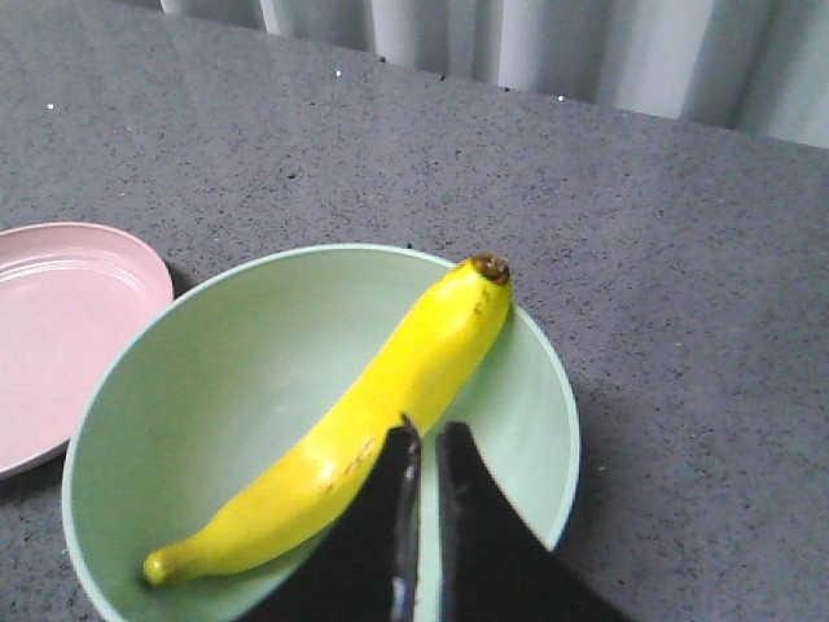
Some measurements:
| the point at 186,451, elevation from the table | 4.1 centimeters. |
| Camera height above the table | 30.6 centimeters. |
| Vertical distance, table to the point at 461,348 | 9.1 centimeters. |
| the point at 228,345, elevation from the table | 6.4 centimeters. |
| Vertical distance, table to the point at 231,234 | 0.0 centimeters. |
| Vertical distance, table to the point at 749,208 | 0.0 centimeters. |
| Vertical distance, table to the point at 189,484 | 3.7 centimeters. |
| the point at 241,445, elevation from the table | 2.1 centimeters. |
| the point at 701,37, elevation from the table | 7.6 centimeters. |
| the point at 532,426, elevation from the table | 7.0 centimeters. |
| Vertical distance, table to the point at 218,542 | 5.0 centimeters. |
